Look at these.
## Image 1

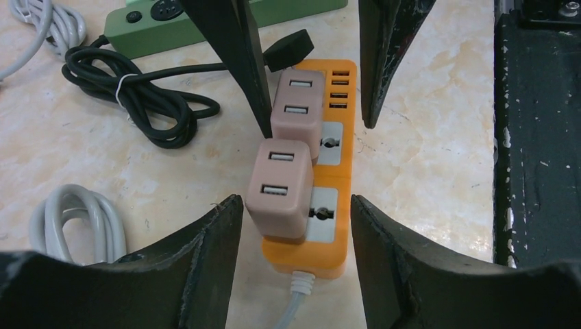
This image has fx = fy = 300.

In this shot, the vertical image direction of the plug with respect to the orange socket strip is up.
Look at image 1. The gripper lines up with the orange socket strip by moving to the right.
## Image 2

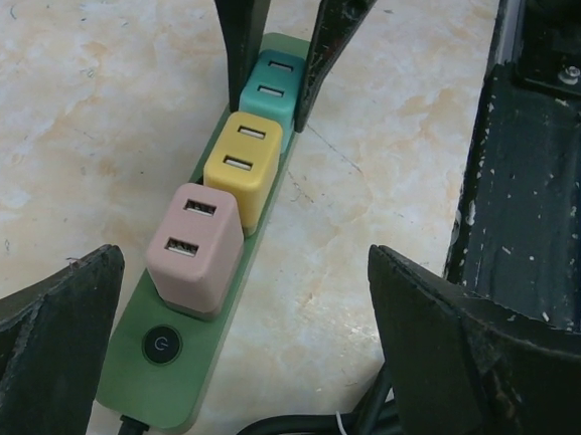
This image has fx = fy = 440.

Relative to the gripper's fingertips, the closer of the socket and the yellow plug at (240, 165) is the yellow plug.
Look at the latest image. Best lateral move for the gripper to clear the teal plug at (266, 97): left.
